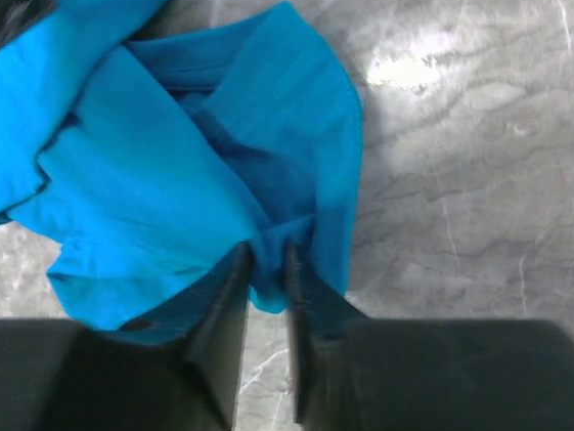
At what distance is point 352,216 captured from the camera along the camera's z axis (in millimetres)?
141

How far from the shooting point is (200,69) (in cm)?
16.5

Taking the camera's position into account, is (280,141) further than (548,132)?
Yes

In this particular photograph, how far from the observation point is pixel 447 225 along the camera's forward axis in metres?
0.134

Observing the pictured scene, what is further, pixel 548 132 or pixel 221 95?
pixel 221 95

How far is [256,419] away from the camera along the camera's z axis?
0.199 m

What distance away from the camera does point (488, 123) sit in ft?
0.401

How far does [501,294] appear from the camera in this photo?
0.425 ft

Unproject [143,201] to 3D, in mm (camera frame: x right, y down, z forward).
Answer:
(-64, -6, 177)

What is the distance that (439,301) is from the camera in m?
0.141

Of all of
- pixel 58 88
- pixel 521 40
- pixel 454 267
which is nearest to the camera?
pixel 521 40

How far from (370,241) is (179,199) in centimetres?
7.9

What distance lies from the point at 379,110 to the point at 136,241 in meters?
0.126

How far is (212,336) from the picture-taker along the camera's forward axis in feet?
0.276

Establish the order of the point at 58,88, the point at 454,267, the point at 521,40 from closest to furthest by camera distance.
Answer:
1. the point at 521,40
2. the point at 454,267
3. the point at 58,88

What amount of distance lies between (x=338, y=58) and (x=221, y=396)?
4.54 inches

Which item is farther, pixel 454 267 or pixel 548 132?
pixel 454 267

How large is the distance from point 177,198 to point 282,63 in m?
0.069

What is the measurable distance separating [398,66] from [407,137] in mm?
24

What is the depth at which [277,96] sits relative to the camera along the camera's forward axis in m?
0.146

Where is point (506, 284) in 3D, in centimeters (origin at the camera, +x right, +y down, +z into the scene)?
(7.0, 2.2, 12.8)

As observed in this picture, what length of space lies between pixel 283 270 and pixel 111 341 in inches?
4.31

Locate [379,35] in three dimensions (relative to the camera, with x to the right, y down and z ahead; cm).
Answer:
(3.1, -6.1, 13.4)
